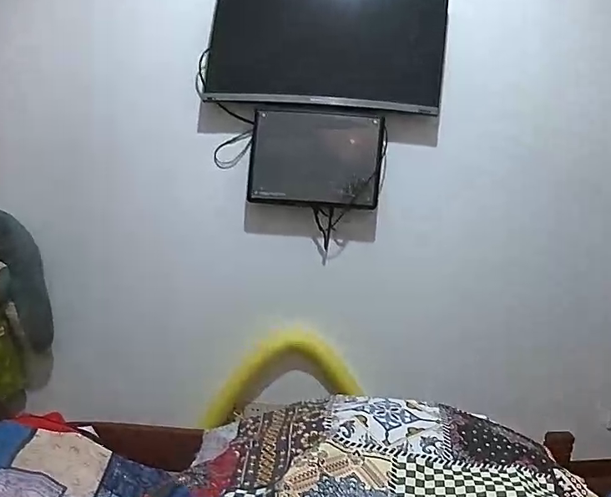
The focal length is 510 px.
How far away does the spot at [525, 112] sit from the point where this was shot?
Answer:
Relative to the camera, the spot at [525, 112] sits at a depth of 1.569 metres.
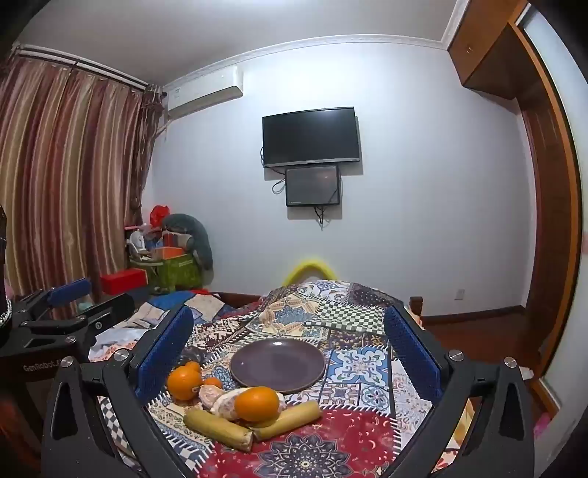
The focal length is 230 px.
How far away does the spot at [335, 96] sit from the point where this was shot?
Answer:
Relative to the camera, the spot at [335, 96] sits at a depth of 1.501 metres.
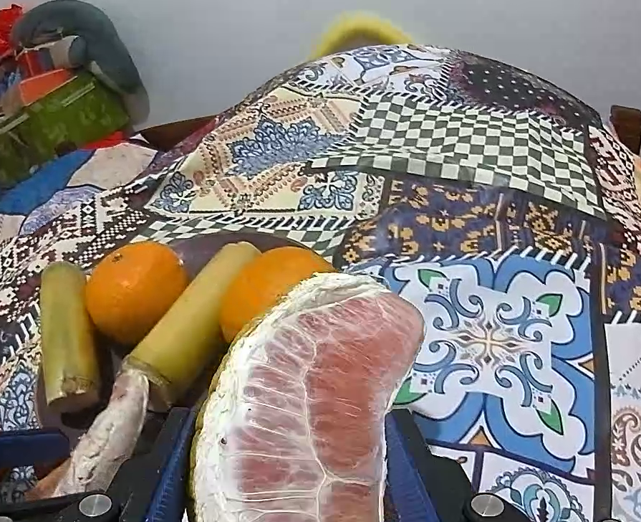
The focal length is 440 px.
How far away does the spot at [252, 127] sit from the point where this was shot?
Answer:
Relative to the camera, the spot at [252, 127] sits at a depth of 0.500 metres.
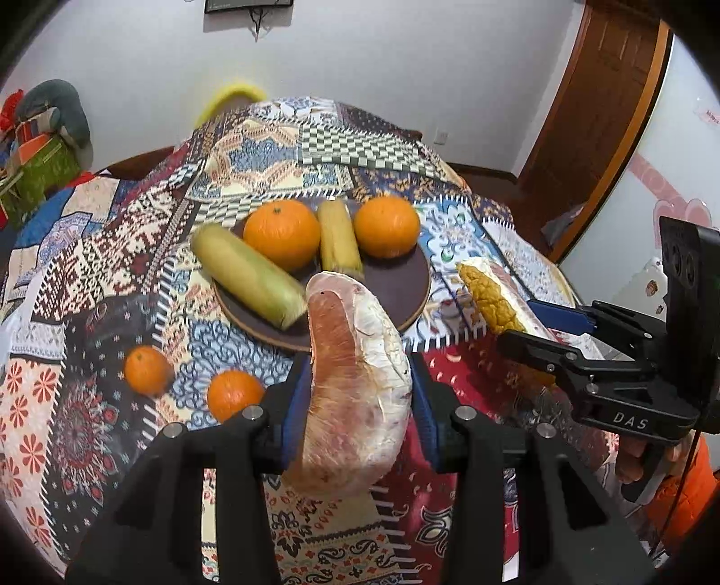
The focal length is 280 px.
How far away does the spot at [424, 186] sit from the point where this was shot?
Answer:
Relative to the camera, the spot at [424, 186] sits at a depth of 0.380 metres.
